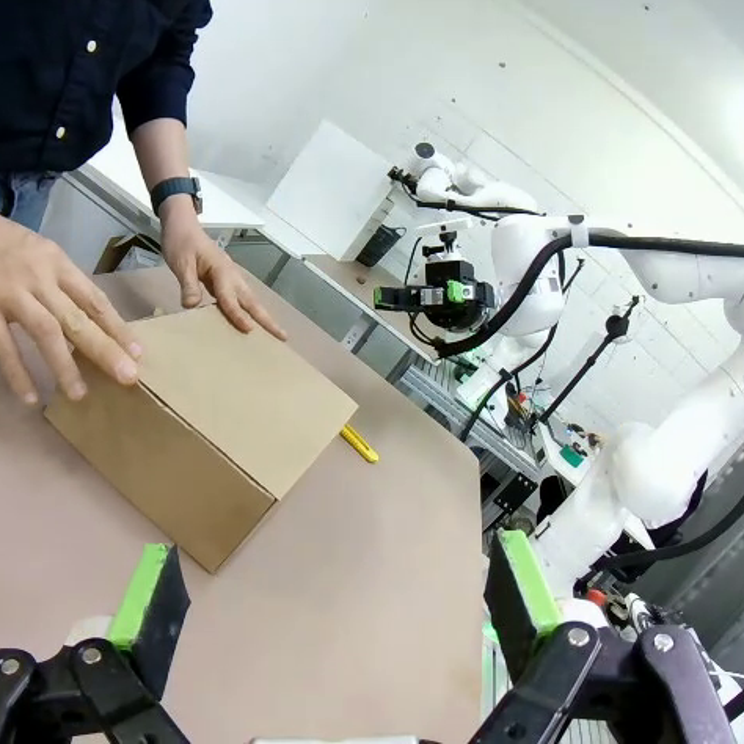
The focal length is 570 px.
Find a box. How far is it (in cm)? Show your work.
Pixel: (228, 415)
Opposite edges: (141, 361), (287, 492)
Apparent span = sqrt((287 - 141)^2 + (492 - 361)^2) = 196 px
True span ≈ 13.7 cm
Depth = focal length * true span / apparent span = 570 * 13.7 / 196 = 39.8 cm
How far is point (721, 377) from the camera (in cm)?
64.1
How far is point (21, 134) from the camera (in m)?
0.483
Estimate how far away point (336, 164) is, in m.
2.129
